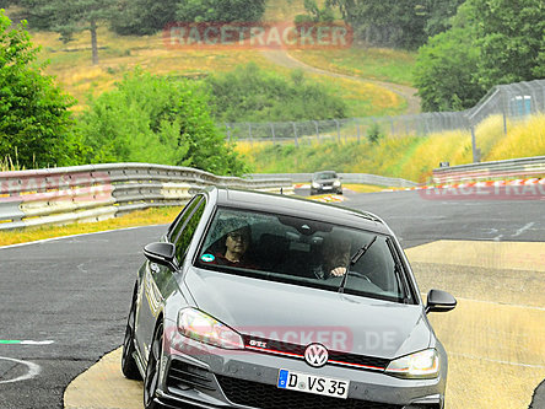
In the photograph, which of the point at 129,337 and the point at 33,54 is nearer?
the point at 129,337

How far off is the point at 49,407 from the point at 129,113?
37.7 m

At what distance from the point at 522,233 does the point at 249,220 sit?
15461mm

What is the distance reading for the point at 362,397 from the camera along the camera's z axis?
290 inches

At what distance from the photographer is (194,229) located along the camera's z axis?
885 cm

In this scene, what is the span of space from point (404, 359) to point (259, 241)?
1.55 metres

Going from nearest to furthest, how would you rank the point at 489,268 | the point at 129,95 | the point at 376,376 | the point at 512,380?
the point at 376,376 < the point at 512,380 < the point at 489,268 < the point at 129,95

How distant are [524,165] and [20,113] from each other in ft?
93.7

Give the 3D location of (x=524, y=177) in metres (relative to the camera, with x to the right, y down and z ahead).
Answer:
(11.22, -1.20, 53.37)

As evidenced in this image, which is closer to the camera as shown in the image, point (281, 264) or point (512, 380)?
point (281, 264)

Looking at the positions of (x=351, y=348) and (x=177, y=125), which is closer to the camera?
(x=351, y=348)

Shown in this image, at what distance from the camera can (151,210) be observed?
101 ft

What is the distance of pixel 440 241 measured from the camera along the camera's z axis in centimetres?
2246

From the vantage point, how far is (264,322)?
744 cm

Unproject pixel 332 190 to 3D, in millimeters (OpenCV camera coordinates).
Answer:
(2819, -638, 56890)

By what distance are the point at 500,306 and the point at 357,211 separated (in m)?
6.13

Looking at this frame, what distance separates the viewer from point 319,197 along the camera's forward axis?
2154 inches

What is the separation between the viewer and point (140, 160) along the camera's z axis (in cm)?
4407

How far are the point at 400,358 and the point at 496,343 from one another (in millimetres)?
5918

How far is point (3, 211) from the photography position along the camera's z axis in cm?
2233

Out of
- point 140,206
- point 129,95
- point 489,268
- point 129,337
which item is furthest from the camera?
point 129,95

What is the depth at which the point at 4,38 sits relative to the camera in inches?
1294

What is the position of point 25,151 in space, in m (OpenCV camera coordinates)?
(-6.77, -1.44, 32.99)
